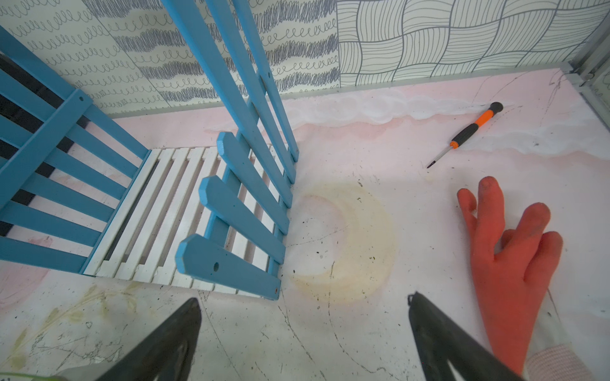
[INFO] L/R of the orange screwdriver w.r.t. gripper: Right.
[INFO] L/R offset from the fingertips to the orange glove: Right by 192 millimeters.
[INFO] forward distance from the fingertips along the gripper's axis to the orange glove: 80 millimeters.
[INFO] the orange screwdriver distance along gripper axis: 236 millimeters.
